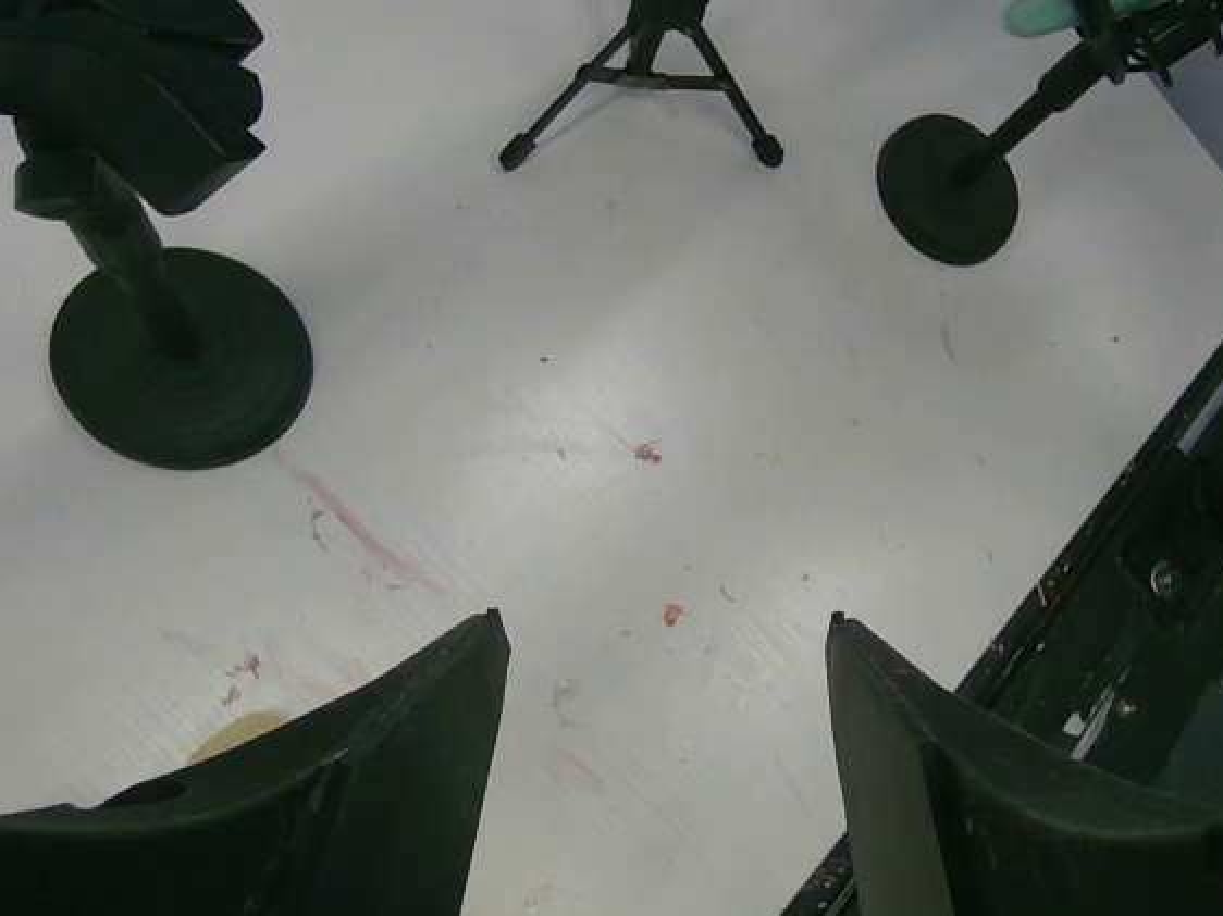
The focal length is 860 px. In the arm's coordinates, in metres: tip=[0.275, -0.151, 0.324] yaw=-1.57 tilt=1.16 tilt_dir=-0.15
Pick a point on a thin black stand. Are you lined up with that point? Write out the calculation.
Thin black stand: at (181, 360)
Going straight down, the gripper lands at: (490, 718)
Gap right in the image ≈ -0.155 m
Gap up in the image ≈ 0.162 m
Image right, in the arm's axes = (cos(yaw), sin(yaw)) = (cos(-1.57), sin(-1.57)) = (0.001, -1.000)
Image up, in the arm's axes = (-sin(yaw), cos(yaw)) = (1.000, 0.001)
Move = gap right × image right + gap up × image up = -0.155 × (0.001, -1.000) + 0.162 × (1.000, 0.001) = (0.162, 0.155) m
New position = tip + move = (0.275, -0.151) + (0.162, 0.155) = (0.437, 0.004) m
Distance to move = √(0.162² + 0.155²) = 0.224 m
Lined up (within 0.02 m)? 0.224 ≥ 0.02, so no
